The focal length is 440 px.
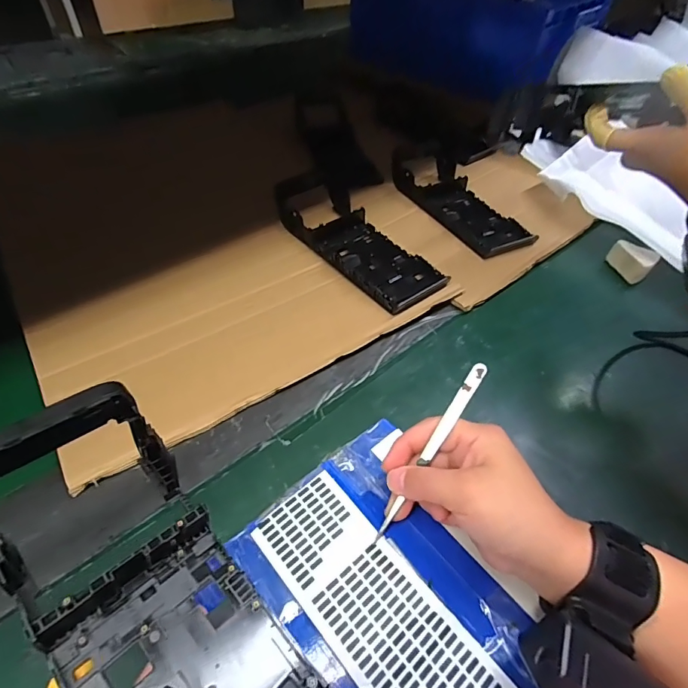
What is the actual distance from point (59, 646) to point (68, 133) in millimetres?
833

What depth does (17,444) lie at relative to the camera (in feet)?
0.604

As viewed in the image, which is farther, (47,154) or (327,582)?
(47,154)

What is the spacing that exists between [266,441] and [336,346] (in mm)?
105

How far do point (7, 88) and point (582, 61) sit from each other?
0.998 m

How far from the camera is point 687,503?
1.086ft

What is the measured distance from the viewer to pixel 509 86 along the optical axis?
705 millimetres

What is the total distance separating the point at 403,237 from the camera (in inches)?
19.54

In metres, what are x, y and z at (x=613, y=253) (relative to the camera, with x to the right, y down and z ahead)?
(0.317, -0.107, 0.512)

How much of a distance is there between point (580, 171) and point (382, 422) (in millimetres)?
510

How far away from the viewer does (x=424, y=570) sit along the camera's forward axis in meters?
0.277

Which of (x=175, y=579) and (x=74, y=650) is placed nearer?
(x=74, y=650)

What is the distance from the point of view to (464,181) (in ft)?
1.932

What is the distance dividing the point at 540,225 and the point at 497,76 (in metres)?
0.329

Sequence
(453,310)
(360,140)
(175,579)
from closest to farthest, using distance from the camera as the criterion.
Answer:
(175,579), (453,310), (360,140)

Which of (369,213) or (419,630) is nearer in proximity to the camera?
(419,630)

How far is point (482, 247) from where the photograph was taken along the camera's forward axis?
1.620 feet

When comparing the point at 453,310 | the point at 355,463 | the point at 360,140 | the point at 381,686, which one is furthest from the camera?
the point at 360,140

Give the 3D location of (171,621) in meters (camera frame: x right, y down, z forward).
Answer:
(-0.074, 0.118, 0.186)

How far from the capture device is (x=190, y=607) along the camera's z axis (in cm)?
19.1

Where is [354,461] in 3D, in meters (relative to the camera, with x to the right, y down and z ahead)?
(0.008, 0.087, 0.323)

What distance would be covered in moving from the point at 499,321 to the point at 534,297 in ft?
0.193

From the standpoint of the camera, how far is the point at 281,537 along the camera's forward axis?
0.929 feet
